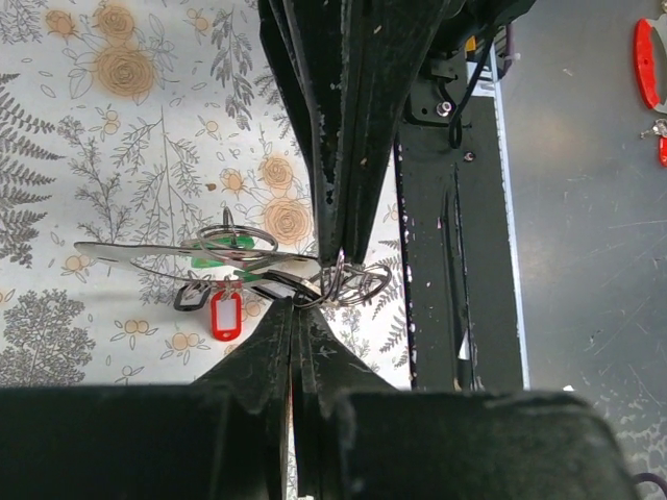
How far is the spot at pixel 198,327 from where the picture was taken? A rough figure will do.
34 cm.
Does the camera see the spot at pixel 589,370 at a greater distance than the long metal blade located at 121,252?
Yes.
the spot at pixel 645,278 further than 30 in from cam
No.
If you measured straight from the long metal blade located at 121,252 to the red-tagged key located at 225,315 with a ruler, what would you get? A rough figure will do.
9 cm.
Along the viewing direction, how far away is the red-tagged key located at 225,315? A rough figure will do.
34 cm.
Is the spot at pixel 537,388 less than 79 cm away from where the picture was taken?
Yes.
